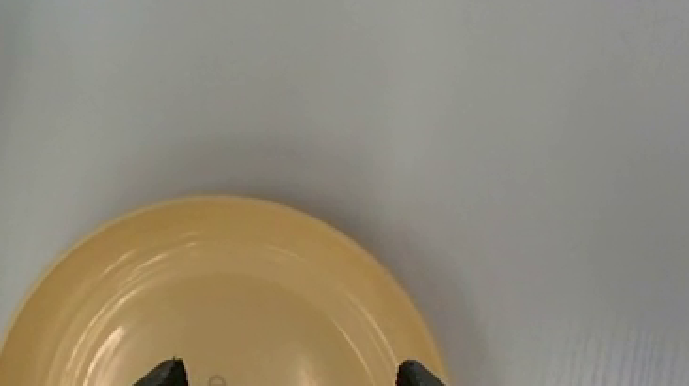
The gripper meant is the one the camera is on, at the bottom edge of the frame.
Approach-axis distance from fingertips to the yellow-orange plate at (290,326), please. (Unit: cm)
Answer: about 10.2 centimeters
